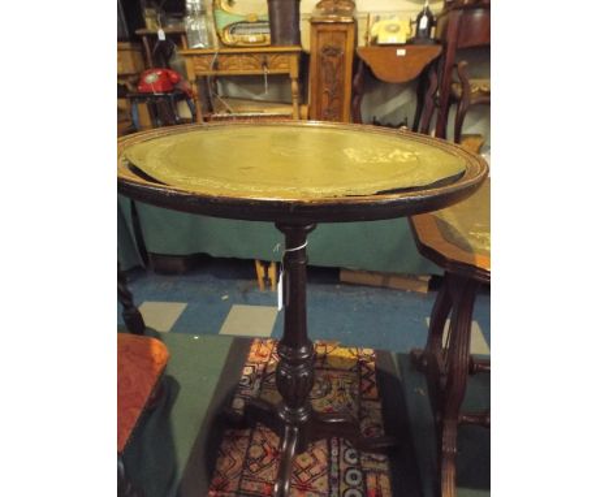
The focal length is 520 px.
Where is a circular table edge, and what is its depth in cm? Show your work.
Pixel: (302, 204)
Endpoints: (120, 184), (476, 189)
Apparent size = √((476 − 120)² + (189 − 184)²) = 356 px
Actual size ≈ 53.1 cm
Depth = focal length × actual size ÷ apparent size = 520 × 53.1 ÷ 356 = 77.6 cm
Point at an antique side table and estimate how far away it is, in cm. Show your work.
Pixel: (242, 68)
Endpoints: (186, 70), (298, 68)
Apparent size = √((298 − 186)² + (70 − 68)²) = 112 px
Actual size ≈ 54.1 cm
Depth = focal length × actual size ÷ apparent size = 520 × 54.1 ÷ 112 = 251.2 cm
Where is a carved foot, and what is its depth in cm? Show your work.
Pixel: (348, 432)
Endpoints: (312, 420), (393, 446)
Apparent size = √((393 − 312)² + (446 − 420)²) = 85 px
Actual size ≈ 21.0 cm
Depth = focal length × actual size ÷ apparent size = 520 × 21.0 ÷ 85 = 128.5 cm
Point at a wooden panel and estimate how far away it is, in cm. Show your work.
Pixel: (331, 70)
Endpoints: (329, 120), (333, 22)
Apparent size = √((333 − 329)² + (120 − 22)²) = 98 px
Actual size ≈ 47.2 cm
Depth = focal length × actual size ÷ apparent size = 520 × 47.2 ÷ 98 = 250.4 cm
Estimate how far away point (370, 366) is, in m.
1.610
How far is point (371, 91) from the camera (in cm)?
299.7
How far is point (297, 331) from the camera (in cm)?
114.9
